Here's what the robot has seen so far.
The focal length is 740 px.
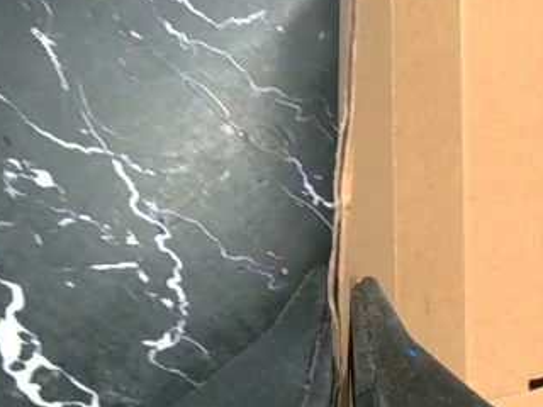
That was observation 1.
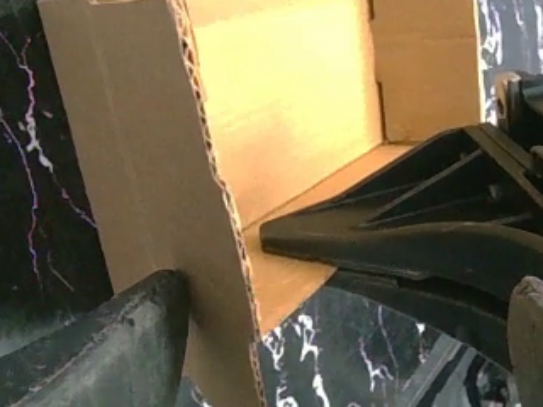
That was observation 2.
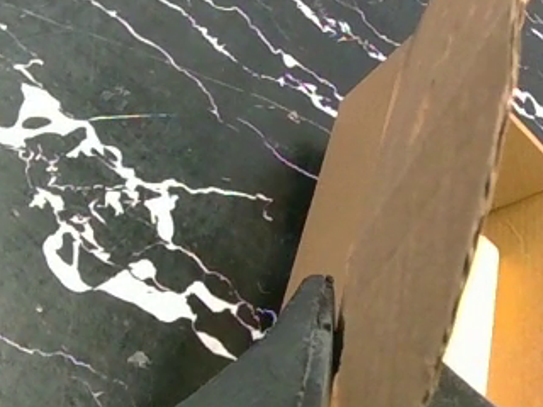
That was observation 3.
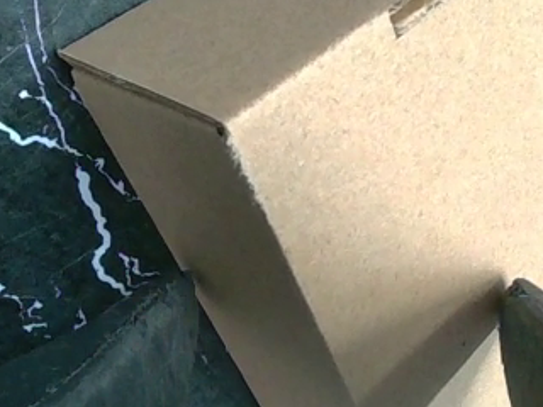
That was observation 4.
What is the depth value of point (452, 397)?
14.3 centimeters

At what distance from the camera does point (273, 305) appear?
12.4 centimeters

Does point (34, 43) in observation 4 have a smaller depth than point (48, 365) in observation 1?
Yep

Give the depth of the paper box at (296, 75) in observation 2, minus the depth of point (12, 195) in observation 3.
6.0 centimeters

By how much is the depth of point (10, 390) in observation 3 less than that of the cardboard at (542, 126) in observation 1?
6.4 centimeters

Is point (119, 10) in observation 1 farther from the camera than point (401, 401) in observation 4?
Yep

